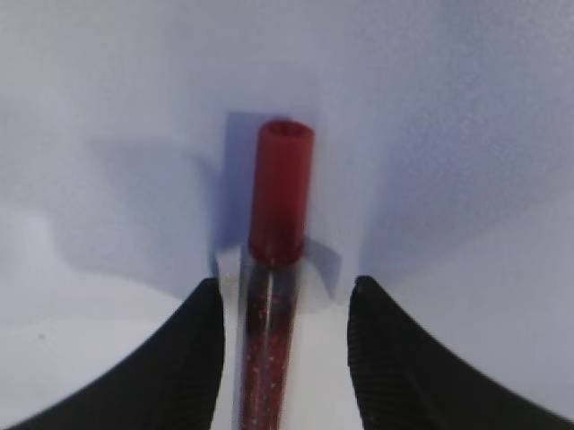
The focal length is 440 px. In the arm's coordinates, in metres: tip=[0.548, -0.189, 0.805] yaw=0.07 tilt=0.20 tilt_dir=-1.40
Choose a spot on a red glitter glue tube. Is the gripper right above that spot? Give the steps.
Red glitter glue tube: at (270, 277)
Going straight down, the gripper lands at: (284, 289)
Offset right in the image ≈ -0.004 m
Offset up in the image ≈ 0.010 m
Image right, in the arm's axes = (cos(yaw), sin(yaw)) = (cos(0.07), sin(0.07)) = (0.998, 0.070)
Image up, in the arm's axes = (-sin(yaw), cos(yaw)) = (-0.070, 0.998)
Move = offset right · image right + offset up · image up = -0.004 · (0.998, 0.070) + 0.010 · (-0.070, 0.998) = (-0.005, 0.010) m
Target = tip + move = (0.548, -0.189) + (-0.005, 0.010) = (0.543, -0.179) m
Distance to move = √((-0.005)² + 0.010²) = 0.011 m
Lined up (within 0.02 m)? 0.011 < 0.02, so yes
